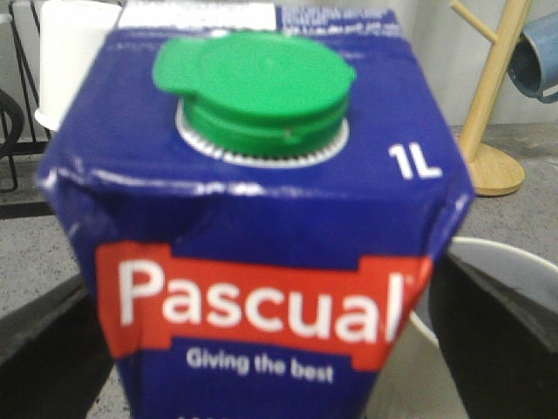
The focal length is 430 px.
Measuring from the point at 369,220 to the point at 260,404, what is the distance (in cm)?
3.8

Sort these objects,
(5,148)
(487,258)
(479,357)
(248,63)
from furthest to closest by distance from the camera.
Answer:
(5,148) > (487,258) > (479,357) > (248,63)

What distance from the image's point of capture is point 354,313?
6.1cm

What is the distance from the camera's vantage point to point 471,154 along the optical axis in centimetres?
47.2

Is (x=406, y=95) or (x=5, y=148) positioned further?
(x=5, y=148)

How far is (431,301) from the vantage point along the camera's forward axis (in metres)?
0.099

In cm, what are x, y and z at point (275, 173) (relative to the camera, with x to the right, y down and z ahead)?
(-0.1, -0.2, 5.6)

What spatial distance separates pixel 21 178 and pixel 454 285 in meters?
0.427

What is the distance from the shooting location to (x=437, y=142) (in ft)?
0.200

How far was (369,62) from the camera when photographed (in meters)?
0.076

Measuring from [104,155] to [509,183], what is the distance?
0.466 m

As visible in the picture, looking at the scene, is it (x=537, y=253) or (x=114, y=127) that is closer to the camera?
(x=114, y=127)

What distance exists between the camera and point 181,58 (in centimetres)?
6.1

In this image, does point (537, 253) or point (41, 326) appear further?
point (537, 253)

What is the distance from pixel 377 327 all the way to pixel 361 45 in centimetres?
5.0

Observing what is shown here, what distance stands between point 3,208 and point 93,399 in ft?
1.136

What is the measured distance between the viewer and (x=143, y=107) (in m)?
0.064

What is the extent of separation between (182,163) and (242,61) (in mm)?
17

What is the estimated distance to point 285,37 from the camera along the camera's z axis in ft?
0.215

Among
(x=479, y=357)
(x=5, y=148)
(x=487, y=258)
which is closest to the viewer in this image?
(x=479, y=357)

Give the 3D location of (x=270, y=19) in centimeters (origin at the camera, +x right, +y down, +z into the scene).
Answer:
(-0.2, -3.4, 8.6)

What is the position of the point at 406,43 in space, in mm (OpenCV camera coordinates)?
(24, -28, 83)

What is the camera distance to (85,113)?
6.3 cm
